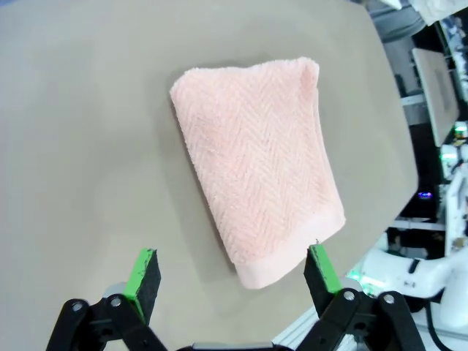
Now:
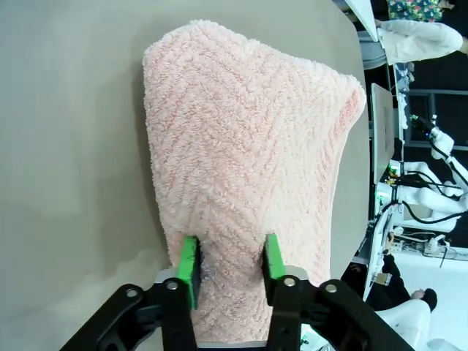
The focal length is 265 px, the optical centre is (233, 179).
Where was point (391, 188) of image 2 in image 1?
[455, 148]
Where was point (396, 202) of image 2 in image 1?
[462, 161]
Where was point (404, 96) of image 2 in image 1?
[460, 54]
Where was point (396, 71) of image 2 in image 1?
[446, 30]
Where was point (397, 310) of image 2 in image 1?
[452, 257]
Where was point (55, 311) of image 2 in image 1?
[161, 210]
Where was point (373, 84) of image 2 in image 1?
[414, 50]
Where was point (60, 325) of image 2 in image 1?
[163, 217]
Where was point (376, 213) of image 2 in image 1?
[445, 176]
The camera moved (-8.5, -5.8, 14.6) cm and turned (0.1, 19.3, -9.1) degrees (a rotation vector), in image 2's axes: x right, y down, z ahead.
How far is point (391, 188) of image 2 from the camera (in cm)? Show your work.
Same point in image 1: (455, 148)
Lens distortion: too large to triangulate
Depth ≈ 148.3 cm
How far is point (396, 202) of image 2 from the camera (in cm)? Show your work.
Same point in image 1: (462, 161)
Lens distortion: too large to triangulate
Depth ≈ 145.9 cm
